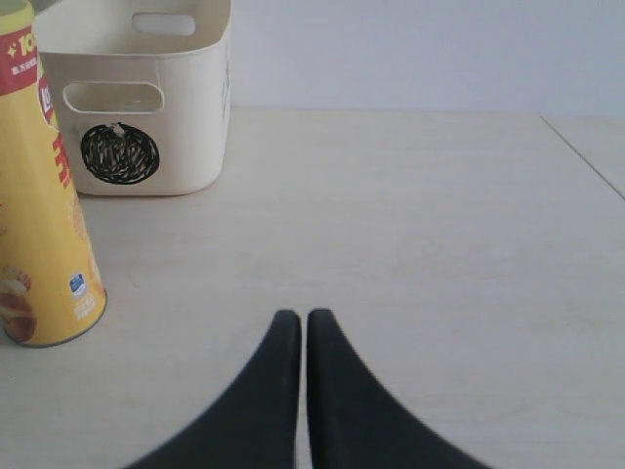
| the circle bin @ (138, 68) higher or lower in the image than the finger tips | higher |
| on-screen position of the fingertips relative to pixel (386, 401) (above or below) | above |
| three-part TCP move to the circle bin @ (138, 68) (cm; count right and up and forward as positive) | [-13, 5, 31] |
